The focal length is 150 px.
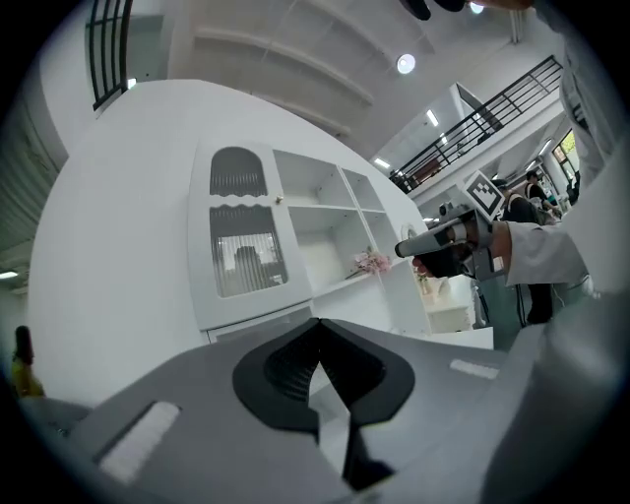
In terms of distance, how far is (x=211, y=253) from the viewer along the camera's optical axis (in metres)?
0.311

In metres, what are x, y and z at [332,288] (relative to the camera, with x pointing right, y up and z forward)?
(0.049, -0.123, 0.470)

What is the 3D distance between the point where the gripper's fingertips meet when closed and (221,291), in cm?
30.0

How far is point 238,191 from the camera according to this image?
0.406m

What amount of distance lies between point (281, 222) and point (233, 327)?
1.021 feet

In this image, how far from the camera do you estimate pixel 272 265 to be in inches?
15.28

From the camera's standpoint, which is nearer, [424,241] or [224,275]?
[424,241]

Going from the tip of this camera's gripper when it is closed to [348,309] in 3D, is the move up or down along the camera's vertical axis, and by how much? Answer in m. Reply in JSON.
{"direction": "down", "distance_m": 0.259}

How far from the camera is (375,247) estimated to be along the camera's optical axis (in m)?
0.648

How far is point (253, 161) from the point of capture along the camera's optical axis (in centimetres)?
47.4

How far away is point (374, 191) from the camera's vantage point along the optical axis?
0.899m

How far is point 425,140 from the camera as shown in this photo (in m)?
3.860

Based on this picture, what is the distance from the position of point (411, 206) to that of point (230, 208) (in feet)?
8.165

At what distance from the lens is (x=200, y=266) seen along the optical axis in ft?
0.946

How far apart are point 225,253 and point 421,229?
7.823 ft

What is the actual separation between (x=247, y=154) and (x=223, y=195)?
0.223m

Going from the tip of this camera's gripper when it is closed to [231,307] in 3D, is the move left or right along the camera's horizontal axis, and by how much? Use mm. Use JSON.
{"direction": "left", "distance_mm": 200}

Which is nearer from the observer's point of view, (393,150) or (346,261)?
(346,261)

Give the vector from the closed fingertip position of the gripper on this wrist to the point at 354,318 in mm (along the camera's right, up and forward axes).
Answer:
(196, -313, 639)

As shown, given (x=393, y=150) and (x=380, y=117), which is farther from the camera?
(x=393, y=150)

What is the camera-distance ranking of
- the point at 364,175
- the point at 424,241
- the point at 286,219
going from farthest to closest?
the point at 364,175 → the point at 286,219 → the point at 424,241

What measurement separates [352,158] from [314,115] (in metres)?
3.537

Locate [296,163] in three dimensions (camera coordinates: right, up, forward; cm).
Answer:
(-10.2, 43.9, 68.3)

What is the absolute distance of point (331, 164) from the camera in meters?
0.758

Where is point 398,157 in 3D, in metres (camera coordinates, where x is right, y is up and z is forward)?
(3.051, 3.539, 4.643)

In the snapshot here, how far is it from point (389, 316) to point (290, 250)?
0.854 metres

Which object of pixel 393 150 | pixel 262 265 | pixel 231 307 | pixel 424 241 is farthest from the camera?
pixel 393 150
